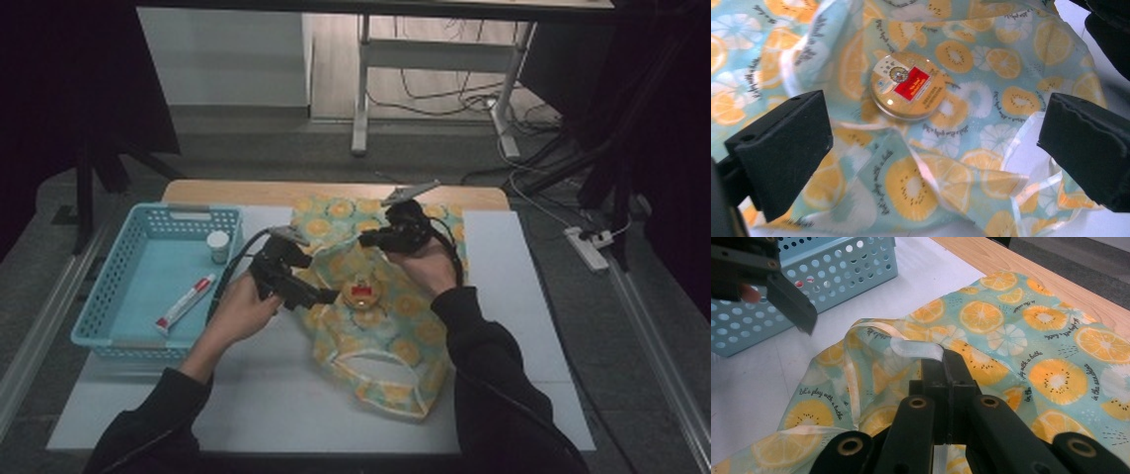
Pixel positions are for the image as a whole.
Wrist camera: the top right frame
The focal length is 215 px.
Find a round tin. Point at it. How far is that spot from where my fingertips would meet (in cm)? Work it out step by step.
Where the fingertips would meet: pixel (929, 109), depth: about 10.8 cm
Round tin: pixel (909, 86), depth: about 19.7 cm
Ahead = object depth - fingertip depth = 19.7 - 10.8 = 8.9 cm
Right of the fingertips: about -1.5 cm
Down from the fingertips: about -2.5 cm
Distance = sqrt(ahead^2 + right^2 + down^2) = sqrt(8.9^2 + (-1.5)^2 + (-2.5)^2) = 9.4 cm
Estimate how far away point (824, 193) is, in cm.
13.4
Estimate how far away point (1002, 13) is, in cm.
20.6
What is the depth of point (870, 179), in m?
0.145
